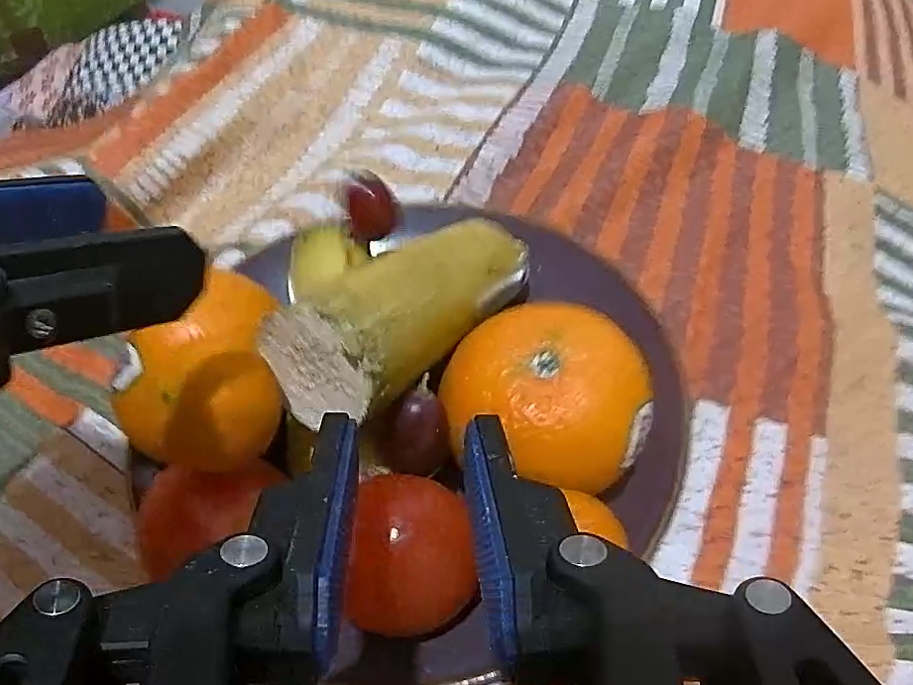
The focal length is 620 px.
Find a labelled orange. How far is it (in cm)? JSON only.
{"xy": [557, 371], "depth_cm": 16.2}
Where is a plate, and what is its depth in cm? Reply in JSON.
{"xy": [447, 661], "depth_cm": 14.3}
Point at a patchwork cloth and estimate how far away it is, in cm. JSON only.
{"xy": [739, 115], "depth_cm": 31.1}
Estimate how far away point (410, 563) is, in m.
0.14
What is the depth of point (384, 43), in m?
0.37
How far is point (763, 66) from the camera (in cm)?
32.9
